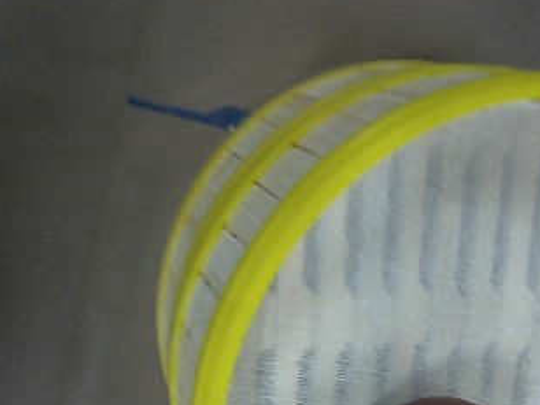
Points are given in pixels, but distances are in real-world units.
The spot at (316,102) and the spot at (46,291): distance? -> Roughly 14.2 centimetres
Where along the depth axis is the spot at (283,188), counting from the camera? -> Roughly 25.1 centimetres
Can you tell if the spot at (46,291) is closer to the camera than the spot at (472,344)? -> No
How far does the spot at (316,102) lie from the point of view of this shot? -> Roughly 29.1 centimetres
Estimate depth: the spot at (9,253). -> Roughly 33.7 centimetres
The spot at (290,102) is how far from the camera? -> Roughly 32.7 centimetres
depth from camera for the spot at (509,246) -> Roughly 29.0 centimetres
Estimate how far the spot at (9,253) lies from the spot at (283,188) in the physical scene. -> Roughly 14.3 centimetres
